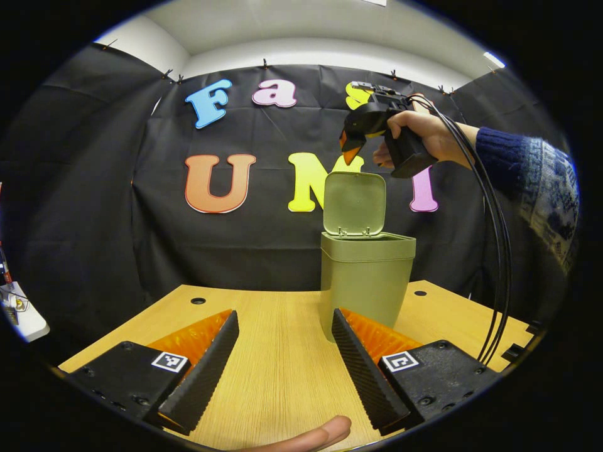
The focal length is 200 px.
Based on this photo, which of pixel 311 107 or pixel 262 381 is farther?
pixel 311 107

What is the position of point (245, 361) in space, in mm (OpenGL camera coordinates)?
(-101, -295, -289)

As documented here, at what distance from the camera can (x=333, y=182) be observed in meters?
0.505

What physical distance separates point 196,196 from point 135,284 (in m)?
0.519

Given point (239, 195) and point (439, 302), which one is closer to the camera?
point (439, 302)

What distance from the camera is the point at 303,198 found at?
2.610 feet

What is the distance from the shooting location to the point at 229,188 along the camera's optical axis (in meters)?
0.738

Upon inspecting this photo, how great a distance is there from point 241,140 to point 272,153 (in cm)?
15.2

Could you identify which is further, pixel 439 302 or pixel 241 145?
pixel 241 145

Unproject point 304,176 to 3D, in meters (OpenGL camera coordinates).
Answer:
(0.016, 0.229, -0.801)

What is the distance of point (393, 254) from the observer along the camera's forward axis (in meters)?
0.350

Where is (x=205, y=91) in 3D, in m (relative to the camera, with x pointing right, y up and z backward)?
(-0.466, 0.783, -0.706)

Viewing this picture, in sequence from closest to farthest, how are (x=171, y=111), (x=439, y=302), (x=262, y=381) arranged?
(x=262, y=381)
(x=439, y=302)
(x=171, y=111)

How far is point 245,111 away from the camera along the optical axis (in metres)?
0.758

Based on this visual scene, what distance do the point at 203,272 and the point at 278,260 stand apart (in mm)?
309

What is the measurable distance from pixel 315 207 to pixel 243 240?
321 millimetres

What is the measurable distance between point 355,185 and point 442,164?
0.729m

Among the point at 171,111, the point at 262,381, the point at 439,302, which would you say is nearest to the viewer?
the point at 262,381

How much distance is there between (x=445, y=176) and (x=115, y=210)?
151.8 cm

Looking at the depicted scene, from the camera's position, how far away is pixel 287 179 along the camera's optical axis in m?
0.788

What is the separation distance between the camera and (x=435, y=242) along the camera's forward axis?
0.810m

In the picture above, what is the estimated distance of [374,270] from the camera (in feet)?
1.154

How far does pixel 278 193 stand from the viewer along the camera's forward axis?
777mm
